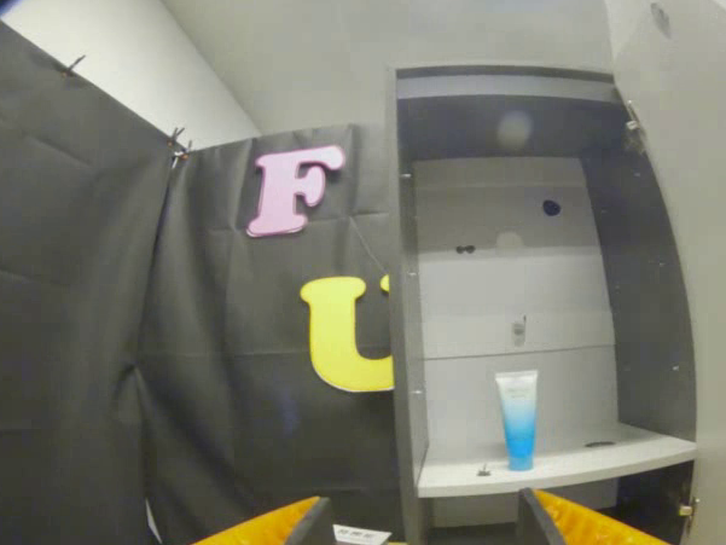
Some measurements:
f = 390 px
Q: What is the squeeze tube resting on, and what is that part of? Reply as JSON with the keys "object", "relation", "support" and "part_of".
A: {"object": "squeeze tube", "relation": "on", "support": "shelf", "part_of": "cabinet"}
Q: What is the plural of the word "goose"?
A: Geese
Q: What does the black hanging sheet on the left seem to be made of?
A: Fabric or a similar soft sheet
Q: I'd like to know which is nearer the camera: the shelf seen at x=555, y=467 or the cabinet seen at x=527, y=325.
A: shelf
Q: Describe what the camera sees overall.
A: An open grey cabinet stands on the right, holding a white and blue squeeze tube. To the left, black sheeting hangs with a pink letter F and a yellow letter U on it. Two orange gripper fingers show at the bottom edge.
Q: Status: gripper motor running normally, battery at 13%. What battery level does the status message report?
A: The battery level is 13%.
